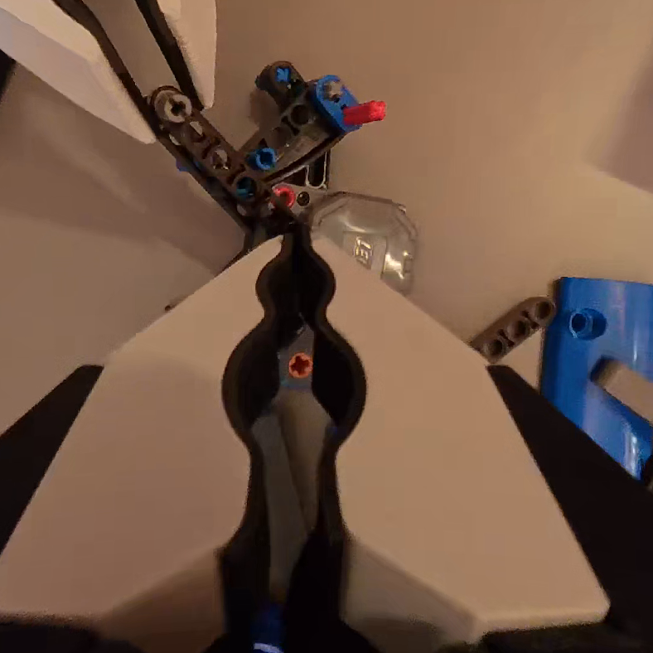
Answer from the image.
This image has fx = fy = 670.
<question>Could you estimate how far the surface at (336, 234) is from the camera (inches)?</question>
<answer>6.4 inches</answer>
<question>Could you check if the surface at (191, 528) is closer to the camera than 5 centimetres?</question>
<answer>nope</answer>
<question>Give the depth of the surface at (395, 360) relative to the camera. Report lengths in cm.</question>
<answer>9.7 centimetres</answer>
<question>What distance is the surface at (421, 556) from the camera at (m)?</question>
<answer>0.070 metres</answer>
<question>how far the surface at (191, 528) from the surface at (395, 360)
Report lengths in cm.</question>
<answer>3.9 centimetres</answer>
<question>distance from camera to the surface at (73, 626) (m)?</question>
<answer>0.062 metres</answer>
